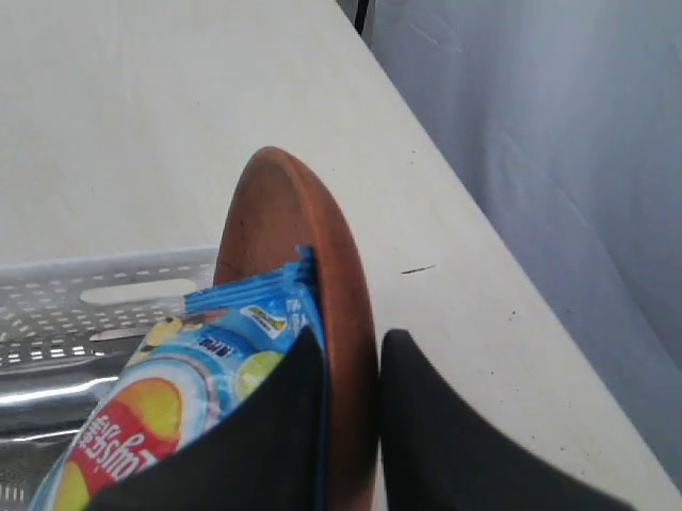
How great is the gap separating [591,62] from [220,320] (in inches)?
25.55

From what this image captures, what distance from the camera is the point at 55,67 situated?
0.393 metres

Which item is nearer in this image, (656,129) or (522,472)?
(522,472)

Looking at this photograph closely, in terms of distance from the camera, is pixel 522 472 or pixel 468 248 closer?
pixel 522 472

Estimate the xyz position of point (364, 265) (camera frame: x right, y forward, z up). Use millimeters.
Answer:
(17, 350, -21)

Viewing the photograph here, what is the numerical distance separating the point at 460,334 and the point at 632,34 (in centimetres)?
45.8

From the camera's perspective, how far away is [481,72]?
79.4cm

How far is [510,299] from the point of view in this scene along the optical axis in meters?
0.352

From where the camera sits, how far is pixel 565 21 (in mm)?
650

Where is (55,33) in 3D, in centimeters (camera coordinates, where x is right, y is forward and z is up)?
(-21.9, 40.8, 15.5)

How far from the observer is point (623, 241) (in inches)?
27.59

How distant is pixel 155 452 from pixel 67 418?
0.153 metres

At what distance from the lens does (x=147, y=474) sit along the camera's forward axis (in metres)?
0.060

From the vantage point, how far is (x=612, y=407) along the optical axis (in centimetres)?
32.8

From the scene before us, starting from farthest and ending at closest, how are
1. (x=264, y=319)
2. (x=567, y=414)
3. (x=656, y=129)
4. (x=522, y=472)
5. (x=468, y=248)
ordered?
(x=656, y=129), (x=468, y=248), (x=567, y=414), (x=264, y=319), (x=522, y=472)

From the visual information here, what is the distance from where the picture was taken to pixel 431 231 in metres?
0.369

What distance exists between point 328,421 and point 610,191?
70.0cm
